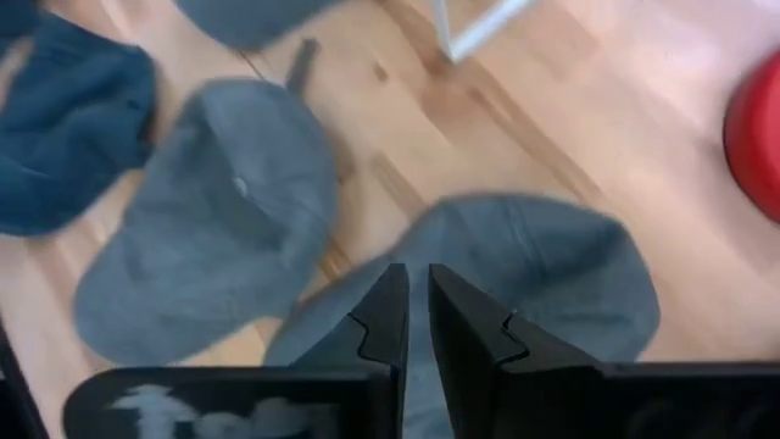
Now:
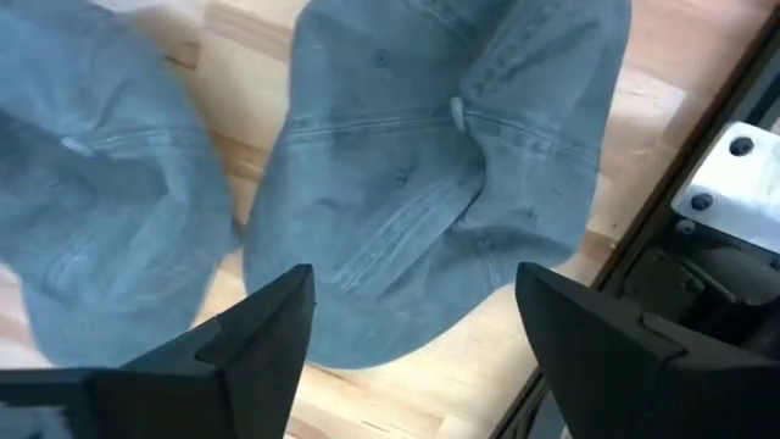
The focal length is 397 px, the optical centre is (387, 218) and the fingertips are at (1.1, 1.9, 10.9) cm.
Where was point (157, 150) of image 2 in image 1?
[295, 222]
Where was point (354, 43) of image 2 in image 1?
[466, 237]
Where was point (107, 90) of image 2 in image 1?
[292, 172]
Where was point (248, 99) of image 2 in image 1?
[365, 223]
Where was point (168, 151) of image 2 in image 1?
[302, 228]
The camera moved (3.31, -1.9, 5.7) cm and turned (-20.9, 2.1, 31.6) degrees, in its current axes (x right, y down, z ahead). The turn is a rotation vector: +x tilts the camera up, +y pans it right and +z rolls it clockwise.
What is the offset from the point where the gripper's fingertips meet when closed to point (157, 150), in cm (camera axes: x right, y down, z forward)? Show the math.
Match in image 1: (295, 222)
Lens distortion: small
With the camera's turn undone = (295, 222) rotated by (20.9, -2.1, -31.6) degrees = (252, 134)
Disparity in x = 252 - 157 = 95 px
Pixels from centre = 252 - 387 = -135 px
Depth = (focal length · move right - pixels from centre · move ahead) / disparity = (397 · 3.31 - (-135) · 5.7) / 95 = (1314.07 - (-769.5)) / 95 = 2083.57 / 95 = 21.9 cm
Right of the camera = (x - centre x) · depth / focal length = (157 - 387) · 21.9 / 397 = -12.7 cm
Down from the camera = (y - centre y) · depth / focal length = (150 - 218) · 21.9 / 397 = -3.8 cm
Offset = (right, down, depth) - fingertips = (-12.7, -3.8, 21.9) - (1.1, 1.9, 10.9) = (-13.8, -5.7, 11.0) cm
If I closed now, would that point be between the fingertips? no
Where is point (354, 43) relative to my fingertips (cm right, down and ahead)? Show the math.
Match in image 1: (466, 237)
Lens distortion: small
With the camera's turn undone = (466, 237) rotated by (20.9, -2.1, -31.6) degrees = (414, 51)
Disparity in x = 414 - 354 = 60 px
Pixels from centre = 414 - 387 = 27 px
Depth = (focal length · move right - pixels from centre · move ahead) / disparity = (397 · 3.31 - 27 · 5.7) / 60 = (1314.07 - 153.9) / 60 = 1160.17 / 60 = 19.3 cm
Right of the camera = (x - centre x) · depth / focal length = (354 - 387) · 19.3 / 397 = -1.6 cm
Down from the camera = (y - centre y) · depth / focal length = (43 - 218) · 19.3 / 397 = -8.5 cm
Offset = (right, down, depth) - fingertips = (-1.6, -8.5, 19.3) - (1.1, 1.9, 10.9) = (-2.7, -10.4, 8.4) cm
If I closed now, would that point be between the fingertips? no
